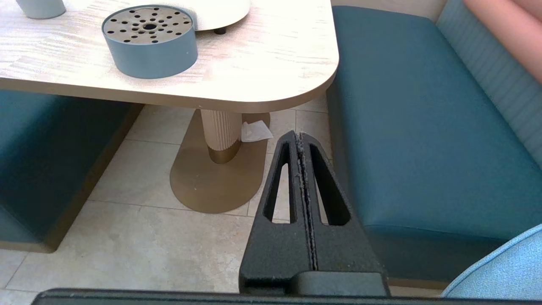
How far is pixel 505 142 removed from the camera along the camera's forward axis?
746mm

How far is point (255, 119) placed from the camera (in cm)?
128.6

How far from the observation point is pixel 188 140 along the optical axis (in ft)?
4.095

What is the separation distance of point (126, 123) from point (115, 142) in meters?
0.109

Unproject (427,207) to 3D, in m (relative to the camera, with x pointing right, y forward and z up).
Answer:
(0.347, 0.607, -0.125)

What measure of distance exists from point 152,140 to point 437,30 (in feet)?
4.416

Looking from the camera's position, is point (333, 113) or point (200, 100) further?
point (333, 113)

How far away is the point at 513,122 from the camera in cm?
78.2

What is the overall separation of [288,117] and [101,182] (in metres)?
0.884

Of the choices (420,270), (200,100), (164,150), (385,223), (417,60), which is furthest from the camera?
(164,150)

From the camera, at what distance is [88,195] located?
1016 mm

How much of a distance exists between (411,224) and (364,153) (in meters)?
0.203

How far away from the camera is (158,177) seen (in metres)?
1.103

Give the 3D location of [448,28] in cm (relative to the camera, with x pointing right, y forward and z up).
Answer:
(76.0, 116.6, 52.8)

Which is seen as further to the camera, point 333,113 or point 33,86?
point 333,113

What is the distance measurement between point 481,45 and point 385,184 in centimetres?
71.3

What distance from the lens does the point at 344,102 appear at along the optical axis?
869 millimetres

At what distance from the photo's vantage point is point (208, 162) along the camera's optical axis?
46.01 inches

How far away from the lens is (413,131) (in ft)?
2.483

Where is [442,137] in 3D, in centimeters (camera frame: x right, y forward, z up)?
(47.0, 74.7, 3.9)

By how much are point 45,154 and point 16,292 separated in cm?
43.5

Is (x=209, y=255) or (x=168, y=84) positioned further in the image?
(x=209, y=255)

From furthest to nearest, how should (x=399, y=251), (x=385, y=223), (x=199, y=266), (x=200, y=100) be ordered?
1. (x=199, y=266)
2. (x=399, y=251)
3. (x=385, y=223)
4. (x=200, y=100)
